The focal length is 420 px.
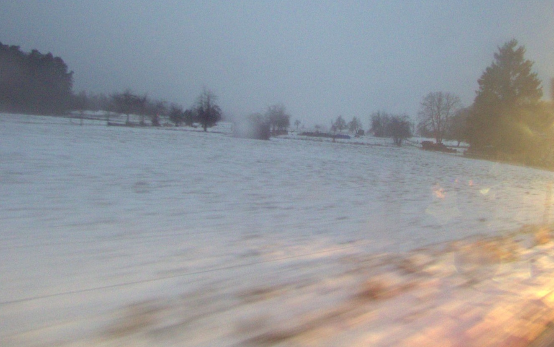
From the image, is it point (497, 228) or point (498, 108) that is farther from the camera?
point (498, 108)

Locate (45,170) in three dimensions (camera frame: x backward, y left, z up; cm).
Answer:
(-1218, 694, 8)

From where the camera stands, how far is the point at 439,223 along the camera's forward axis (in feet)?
34.9

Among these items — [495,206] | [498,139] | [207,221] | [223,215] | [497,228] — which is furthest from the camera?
[498,139]

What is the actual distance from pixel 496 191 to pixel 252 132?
5257 centimetres

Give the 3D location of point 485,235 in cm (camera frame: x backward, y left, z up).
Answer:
(-870, -423, -120)

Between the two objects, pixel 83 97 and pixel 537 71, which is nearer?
pixel 537 71

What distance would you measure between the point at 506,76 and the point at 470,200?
58.6 meters

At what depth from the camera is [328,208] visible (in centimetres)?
1089

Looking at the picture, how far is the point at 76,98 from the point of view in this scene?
6743 cm

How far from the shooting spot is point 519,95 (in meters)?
63.1

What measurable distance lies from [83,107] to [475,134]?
63657mm

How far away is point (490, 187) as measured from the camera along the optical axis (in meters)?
21.4

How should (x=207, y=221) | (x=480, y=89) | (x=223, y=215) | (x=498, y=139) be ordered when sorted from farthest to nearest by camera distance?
(x=480, y=89) → (x=498, y=139) → (x=223, y=215) → (x=207, y=221)

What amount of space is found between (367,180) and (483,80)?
5879cm

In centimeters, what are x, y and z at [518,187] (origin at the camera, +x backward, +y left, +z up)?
(-2281, -1290, -71)

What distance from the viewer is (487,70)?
66.5m

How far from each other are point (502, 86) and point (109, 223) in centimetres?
6951

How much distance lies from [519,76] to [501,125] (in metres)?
7.35

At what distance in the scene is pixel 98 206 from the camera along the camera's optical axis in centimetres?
847

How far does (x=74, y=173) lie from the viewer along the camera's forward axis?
40.1 ft

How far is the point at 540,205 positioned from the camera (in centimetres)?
1594

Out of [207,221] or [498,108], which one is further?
[498,108]
